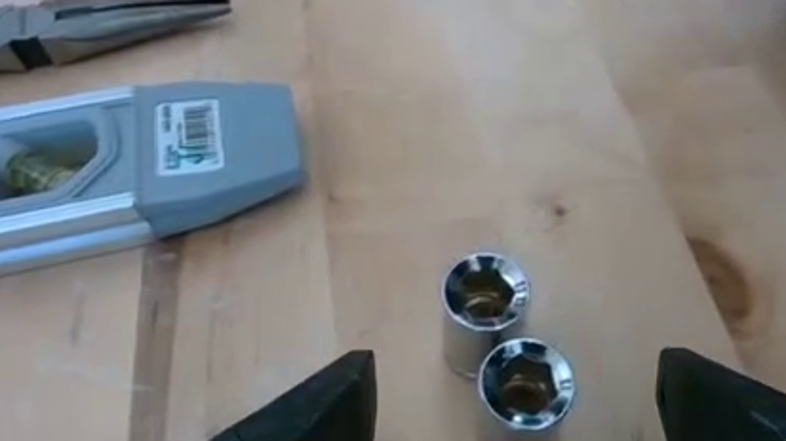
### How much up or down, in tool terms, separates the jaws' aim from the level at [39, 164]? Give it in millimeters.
up by 27 mm

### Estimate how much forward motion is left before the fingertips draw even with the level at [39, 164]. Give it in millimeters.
51 mm

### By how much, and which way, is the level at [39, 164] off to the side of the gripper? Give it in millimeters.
left by 113 mm

